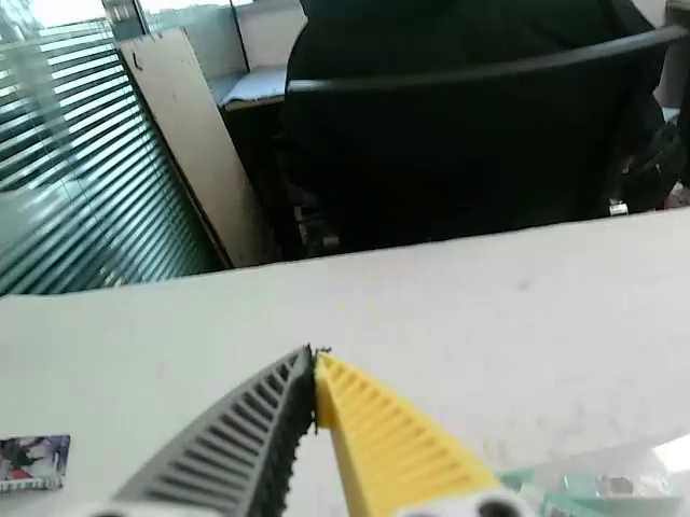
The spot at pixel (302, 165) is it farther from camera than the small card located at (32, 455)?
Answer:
yep
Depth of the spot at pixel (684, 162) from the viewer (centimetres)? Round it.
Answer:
128
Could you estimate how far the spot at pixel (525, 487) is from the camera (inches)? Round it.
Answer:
11
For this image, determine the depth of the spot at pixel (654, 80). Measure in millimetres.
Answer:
614
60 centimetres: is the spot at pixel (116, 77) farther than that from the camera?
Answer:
yep
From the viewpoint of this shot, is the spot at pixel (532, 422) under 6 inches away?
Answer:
nope
